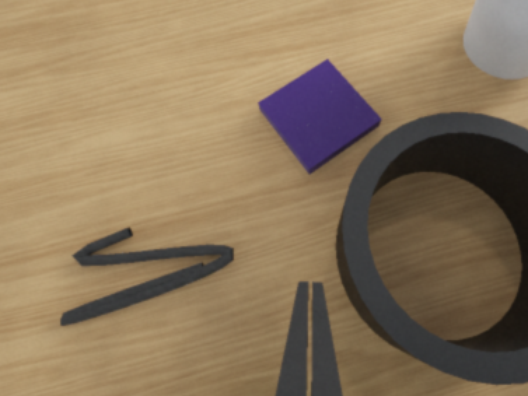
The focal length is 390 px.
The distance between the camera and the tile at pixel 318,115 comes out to 20.0 centimeters.
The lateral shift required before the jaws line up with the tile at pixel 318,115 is 0.3 centimeters right.
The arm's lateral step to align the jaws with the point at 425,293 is 5.1 centimeters right.
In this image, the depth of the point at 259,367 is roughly 16.6 centimeters.
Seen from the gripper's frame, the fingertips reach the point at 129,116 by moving 9.9 centimeters left, 0.2 centimeters up and 11.1 centimeters forward.
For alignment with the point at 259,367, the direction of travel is left.
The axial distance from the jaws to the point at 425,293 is 4.2 centimeters.
